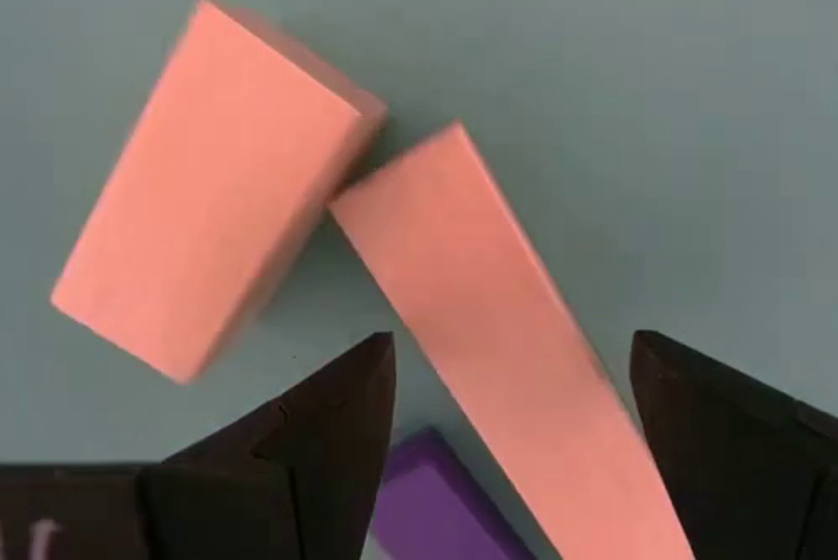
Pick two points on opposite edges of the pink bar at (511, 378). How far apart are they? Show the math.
Real size ≈ 2.8 cm
Edge pixels: (464, 408), (581, 335)
Size in the image = √((581 - 464)² + (408 - 335)²) = 138 px
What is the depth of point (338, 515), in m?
0.07
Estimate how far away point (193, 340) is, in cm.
9.0
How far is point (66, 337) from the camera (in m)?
0.13
